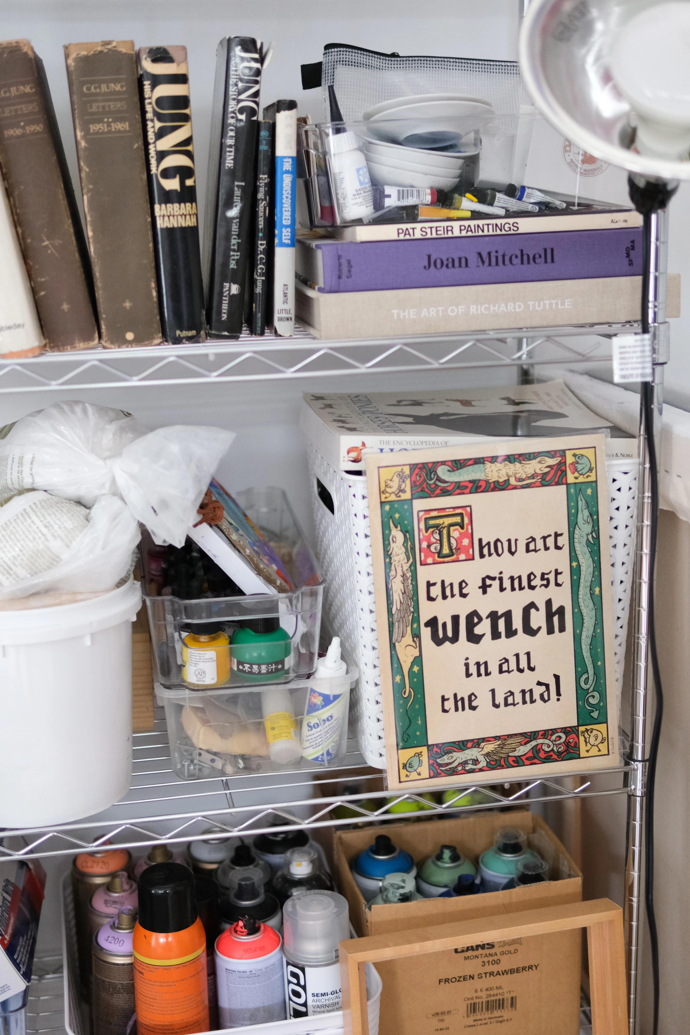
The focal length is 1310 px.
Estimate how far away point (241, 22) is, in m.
1.210
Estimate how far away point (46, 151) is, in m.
0.984
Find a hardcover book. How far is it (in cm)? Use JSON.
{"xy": [475, 307], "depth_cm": 102.4}
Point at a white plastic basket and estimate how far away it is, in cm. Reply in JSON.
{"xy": [359, 578], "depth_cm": 106.8}
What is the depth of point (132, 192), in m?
0.992
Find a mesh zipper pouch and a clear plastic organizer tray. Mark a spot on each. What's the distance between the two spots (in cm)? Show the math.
Mesh zipper pouch: at (416, 79), depth ≈ 110.7 cm
Clear plastic organizer tray: at (407, 159), depth ≈ 104.6 cm
Difference across the image ≈ 8.6 cm
Depth difference = 110.7 - 104.6 = 6.1 cm
Distance = √(difference across the image² + depth difference²) = √(8.6² + 6.1²) = 10.5 cm
